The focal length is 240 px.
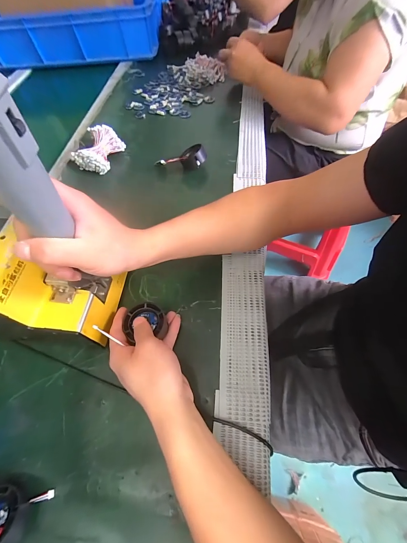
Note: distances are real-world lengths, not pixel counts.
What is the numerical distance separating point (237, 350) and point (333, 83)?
0.54 meters

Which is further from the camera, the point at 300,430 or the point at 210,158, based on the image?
the point at 210,158

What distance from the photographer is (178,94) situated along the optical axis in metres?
0.66

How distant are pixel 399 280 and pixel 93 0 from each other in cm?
119.1

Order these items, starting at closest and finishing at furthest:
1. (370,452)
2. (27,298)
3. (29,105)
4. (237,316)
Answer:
(27,298) < (237,316) < (370,452) < (29,105)

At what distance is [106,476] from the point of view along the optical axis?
0.25 metres

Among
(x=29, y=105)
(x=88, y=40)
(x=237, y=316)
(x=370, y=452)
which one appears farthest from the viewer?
(x=29, y=105)

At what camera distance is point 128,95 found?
664 mm

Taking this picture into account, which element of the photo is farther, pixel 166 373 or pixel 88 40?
pixel 88 40

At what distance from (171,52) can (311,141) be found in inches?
21.32

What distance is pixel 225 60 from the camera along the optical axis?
0.59 meters

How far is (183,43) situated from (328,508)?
1.59 metres

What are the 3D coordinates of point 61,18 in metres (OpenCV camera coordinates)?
(-0.401, -0.713, 0.680)

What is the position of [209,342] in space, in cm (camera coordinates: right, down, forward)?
(0.9, 9.4, 32.2)

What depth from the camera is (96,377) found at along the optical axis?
0.30 metres

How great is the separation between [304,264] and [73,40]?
3.806 ft

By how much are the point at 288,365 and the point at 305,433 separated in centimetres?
10.8

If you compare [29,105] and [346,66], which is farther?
[29,105]

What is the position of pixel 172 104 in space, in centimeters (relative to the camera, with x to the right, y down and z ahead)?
(-8.1, -44.3, 64.1)

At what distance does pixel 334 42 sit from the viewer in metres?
0.47

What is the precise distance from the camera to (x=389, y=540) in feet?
2.48

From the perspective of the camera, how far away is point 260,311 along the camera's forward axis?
0.34 meters

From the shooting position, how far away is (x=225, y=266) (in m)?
0.37
